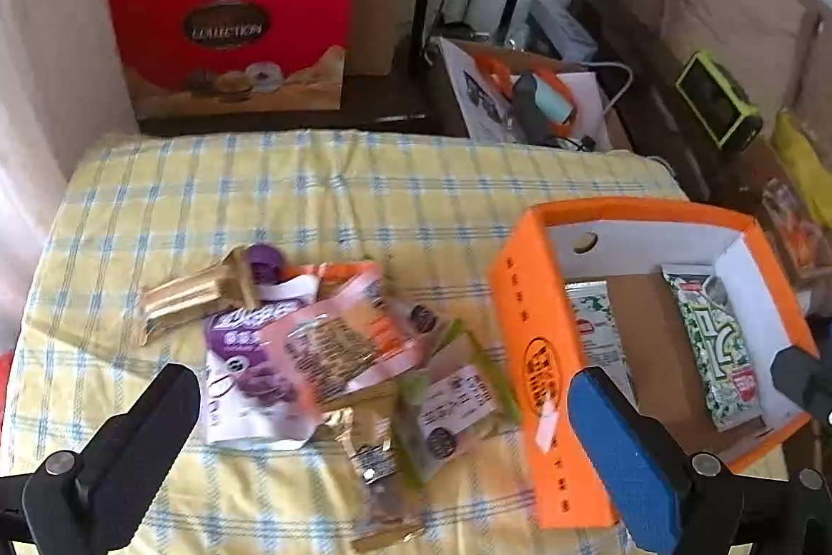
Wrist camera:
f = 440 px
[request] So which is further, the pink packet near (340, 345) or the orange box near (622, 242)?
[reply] The orange box is farther.
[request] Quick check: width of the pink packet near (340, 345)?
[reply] Approximately 0.064 meters.
